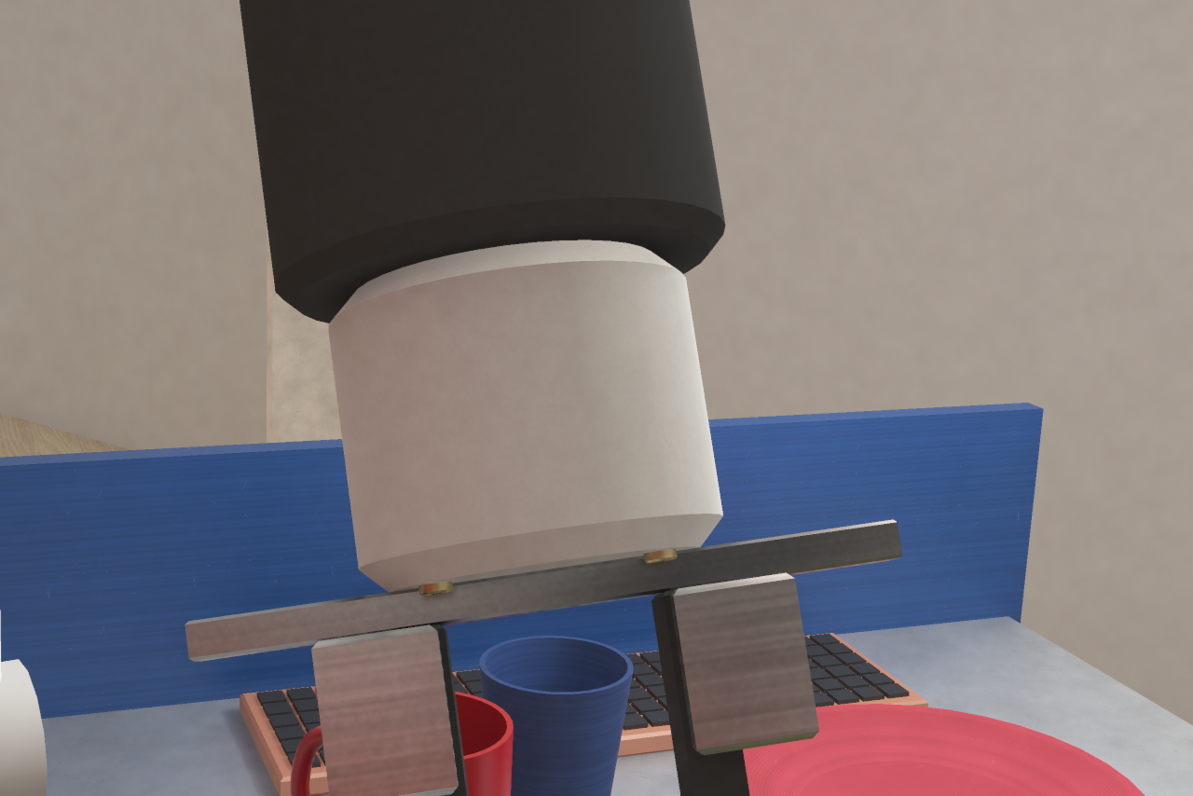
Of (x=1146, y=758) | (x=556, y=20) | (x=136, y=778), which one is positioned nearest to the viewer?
(x=556, y=20)

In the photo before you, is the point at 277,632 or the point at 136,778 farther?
the point at 136,778

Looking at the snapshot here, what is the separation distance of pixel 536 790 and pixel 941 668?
43.4 centimetres

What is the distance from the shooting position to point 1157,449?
2927 millimetres

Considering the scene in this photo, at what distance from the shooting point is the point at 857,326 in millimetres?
3213

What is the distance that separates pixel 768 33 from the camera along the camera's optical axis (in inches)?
126.83

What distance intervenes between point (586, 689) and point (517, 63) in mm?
776

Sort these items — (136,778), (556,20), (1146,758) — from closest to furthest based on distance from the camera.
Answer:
(556,20) < (136,778) < (1146,758)

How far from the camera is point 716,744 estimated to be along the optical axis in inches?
10.17

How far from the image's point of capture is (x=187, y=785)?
1.036 metres

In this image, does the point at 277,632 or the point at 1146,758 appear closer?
the point at 277,632

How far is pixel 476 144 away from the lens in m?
0.247

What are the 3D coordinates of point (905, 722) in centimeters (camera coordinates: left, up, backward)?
(-19.9, -20.9, -113.7)

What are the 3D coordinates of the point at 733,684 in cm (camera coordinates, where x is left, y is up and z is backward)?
(-2.0, -4.2, -26.0)

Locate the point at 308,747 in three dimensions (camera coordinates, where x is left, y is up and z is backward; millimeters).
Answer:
(145, -176, -893)

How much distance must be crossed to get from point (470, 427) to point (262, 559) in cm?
92.3

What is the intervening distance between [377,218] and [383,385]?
0.081ft

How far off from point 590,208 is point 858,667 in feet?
3.310

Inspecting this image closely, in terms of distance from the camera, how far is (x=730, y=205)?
3328 mm

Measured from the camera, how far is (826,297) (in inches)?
127.59

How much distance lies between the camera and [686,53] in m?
0.271

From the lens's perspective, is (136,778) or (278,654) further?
(278,654)

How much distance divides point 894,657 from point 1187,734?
21.1 cm
